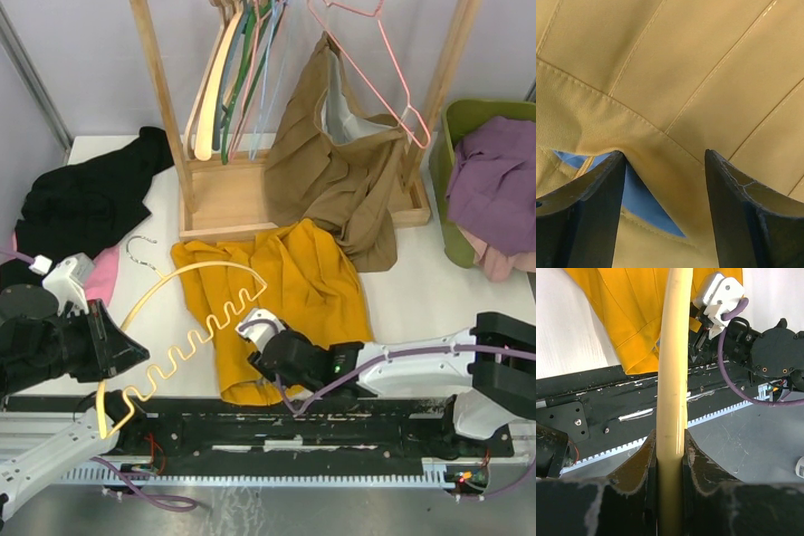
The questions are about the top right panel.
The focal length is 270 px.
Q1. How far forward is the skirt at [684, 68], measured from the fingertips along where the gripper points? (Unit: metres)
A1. approx. 0.04 metres

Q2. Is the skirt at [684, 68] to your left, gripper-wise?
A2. no

